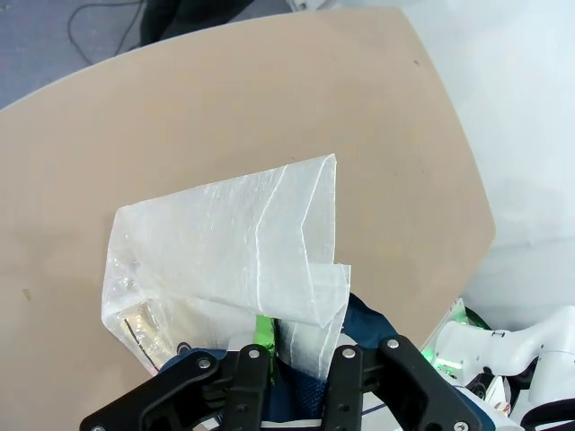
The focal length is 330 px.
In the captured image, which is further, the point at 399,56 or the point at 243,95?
the point at 399,56

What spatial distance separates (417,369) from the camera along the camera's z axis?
93mm

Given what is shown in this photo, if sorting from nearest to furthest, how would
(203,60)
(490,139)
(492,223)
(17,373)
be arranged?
(17,373) → (203,60) → (492,223) → (490,139)

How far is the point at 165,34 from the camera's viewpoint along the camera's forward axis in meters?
0.89

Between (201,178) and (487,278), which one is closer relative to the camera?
(201,178)

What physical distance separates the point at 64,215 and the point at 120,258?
7.6cm

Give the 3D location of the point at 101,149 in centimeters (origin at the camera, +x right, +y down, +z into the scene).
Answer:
(-19.0, -7.7, 30.3)

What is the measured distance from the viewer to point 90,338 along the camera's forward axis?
28.0cm

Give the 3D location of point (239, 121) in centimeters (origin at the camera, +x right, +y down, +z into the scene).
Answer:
(-5.1, -12.4, 38.5)

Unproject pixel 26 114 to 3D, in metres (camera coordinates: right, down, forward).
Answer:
(-0.272, -0.115, 0.259)

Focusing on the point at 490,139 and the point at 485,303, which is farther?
the point at 485,303

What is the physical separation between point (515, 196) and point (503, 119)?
27.2 cm

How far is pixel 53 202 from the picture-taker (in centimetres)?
27.4

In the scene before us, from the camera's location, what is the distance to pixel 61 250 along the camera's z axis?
0.903ft

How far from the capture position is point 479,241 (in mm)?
641

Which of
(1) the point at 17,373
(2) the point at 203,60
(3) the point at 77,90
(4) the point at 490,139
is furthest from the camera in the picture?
(4) the point at 490,139

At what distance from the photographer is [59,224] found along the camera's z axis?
27.6cm

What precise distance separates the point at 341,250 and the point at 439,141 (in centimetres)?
34.2

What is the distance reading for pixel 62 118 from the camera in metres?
0.28

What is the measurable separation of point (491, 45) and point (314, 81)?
0.70m

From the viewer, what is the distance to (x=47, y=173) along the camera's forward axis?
27.2 cm

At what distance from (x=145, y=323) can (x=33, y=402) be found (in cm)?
17.0

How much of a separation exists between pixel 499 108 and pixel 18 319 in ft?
3.89
